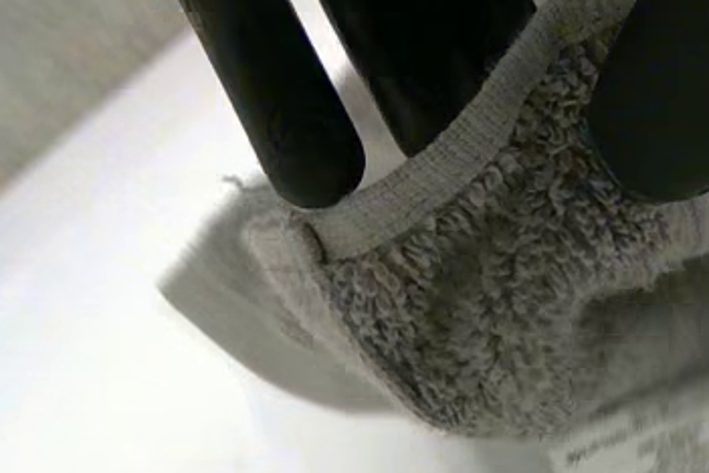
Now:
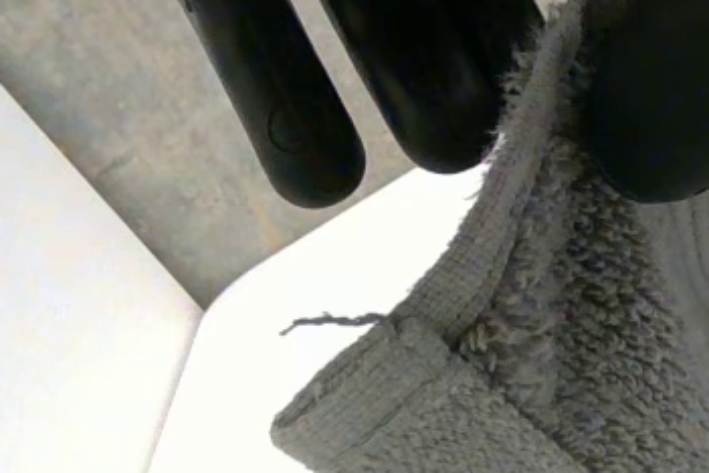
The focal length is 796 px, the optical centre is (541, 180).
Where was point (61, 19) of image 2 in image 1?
out of view
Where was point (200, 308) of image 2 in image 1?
out of view
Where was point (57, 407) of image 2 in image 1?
out of view
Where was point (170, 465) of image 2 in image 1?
out of view
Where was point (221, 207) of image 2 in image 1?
out of view
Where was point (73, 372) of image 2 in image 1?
out of view
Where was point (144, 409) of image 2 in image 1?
out of view
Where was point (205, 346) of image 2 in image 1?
out of view
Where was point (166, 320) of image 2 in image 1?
out of view
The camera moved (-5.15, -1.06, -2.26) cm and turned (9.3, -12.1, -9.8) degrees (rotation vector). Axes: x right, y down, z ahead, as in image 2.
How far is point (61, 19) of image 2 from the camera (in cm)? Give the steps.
In image 1: out of view, so can't triangulate
Depth ≈ 59.8 cm
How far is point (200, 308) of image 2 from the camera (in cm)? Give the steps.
In image 1: out of view, so can't triangulate
Depth ≈ 69.3 cm
